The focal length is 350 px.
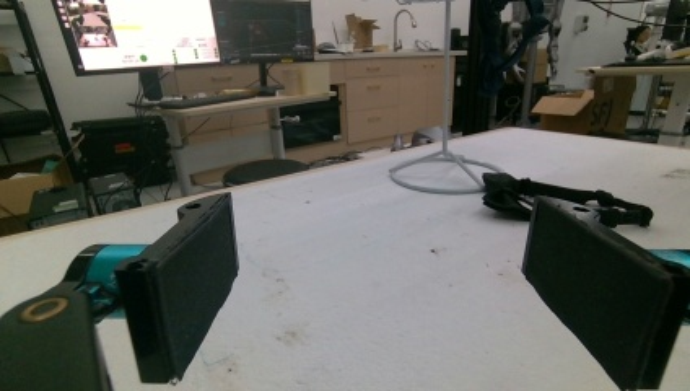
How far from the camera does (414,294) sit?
0.719 ft

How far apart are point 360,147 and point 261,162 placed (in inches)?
72.33

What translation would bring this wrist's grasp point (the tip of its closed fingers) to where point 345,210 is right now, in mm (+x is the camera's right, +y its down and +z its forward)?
(-9, 8, 233)

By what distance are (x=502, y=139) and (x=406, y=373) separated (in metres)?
0.536

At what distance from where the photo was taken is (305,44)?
192.6 centimetres

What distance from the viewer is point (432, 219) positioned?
32.2cm

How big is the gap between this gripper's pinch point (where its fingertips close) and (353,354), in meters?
0.095

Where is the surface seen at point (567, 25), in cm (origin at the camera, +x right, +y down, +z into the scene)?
(246.3, -189.0, 389.0)

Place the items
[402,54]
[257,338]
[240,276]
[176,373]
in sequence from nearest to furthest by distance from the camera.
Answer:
[176,373], [257,338], [240,276], [402,54]

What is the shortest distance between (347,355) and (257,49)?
1907mm

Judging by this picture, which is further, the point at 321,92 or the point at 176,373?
the point at 321,92

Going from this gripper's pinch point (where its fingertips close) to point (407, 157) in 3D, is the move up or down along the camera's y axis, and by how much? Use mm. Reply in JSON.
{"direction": "up", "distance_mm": 64}

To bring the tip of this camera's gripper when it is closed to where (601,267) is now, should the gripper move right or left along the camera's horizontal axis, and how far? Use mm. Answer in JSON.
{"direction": "right", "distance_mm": 37}

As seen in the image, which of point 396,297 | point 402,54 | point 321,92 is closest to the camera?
point 396,297

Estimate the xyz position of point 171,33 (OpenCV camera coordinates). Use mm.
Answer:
(-744, -694, 1503)

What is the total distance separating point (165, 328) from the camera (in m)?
0.060

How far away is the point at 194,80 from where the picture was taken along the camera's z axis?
7.486 ft

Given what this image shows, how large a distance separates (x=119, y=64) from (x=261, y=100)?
0.560 m

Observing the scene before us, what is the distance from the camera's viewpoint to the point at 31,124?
85.52 inches

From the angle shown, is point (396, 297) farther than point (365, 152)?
No

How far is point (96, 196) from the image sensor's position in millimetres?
1394

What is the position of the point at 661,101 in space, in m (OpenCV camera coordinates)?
(3.026, -0.896, 3.357)

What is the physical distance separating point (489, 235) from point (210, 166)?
70.38 inches

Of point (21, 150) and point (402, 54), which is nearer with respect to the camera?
point (21, 150)

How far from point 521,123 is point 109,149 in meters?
3.399

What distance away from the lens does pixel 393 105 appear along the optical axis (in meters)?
3.171

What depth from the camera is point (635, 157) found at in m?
0.474
